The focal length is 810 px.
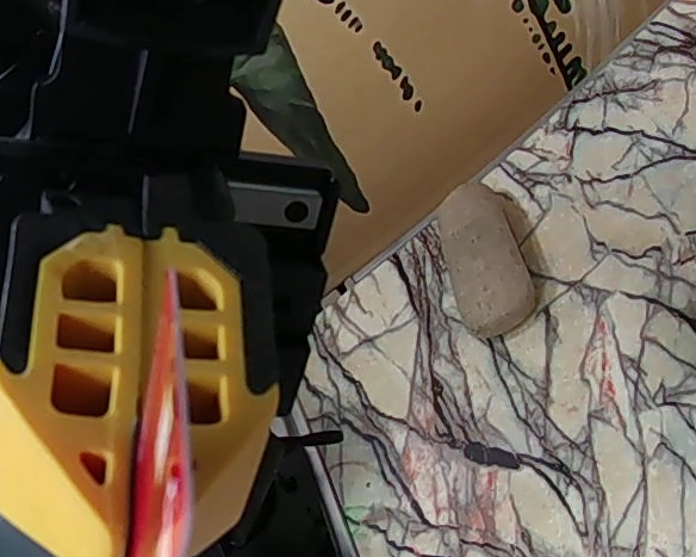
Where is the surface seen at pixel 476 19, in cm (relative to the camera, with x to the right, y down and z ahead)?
(13.5, -24.3, 74.2)

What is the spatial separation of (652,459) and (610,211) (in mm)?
220

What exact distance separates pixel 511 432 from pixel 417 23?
1.286 feet

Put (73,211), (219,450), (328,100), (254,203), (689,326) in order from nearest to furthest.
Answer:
1. (219,450)
2. (73,211)
3. (254,203)
4. (689,326)
5. (328,100)

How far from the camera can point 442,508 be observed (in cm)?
51.7

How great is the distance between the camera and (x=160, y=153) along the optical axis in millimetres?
200

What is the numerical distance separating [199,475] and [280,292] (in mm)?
80

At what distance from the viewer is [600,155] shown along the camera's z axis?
653 millimetres

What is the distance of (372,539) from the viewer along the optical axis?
0.53m

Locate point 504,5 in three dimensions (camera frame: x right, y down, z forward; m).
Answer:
(0.167, -0.259, 0.744)

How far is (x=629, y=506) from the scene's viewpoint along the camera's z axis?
1.436ft

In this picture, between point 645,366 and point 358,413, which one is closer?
point 645,366

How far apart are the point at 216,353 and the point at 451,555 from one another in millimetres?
385

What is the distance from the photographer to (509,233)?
62.1 centimetres

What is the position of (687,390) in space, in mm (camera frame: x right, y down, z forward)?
(221, 71, 463)

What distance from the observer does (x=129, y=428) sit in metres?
0.13

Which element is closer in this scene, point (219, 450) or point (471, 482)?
point (219, 450)

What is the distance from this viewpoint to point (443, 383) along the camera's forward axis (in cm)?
59.4

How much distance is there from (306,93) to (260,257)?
1.906 ft

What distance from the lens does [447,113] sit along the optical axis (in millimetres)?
777

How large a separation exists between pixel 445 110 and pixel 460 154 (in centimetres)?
5.1

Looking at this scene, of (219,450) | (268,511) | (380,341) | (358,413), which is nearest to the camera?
(219,450)

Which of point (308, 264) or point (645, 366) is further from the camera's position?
point (645, 366)
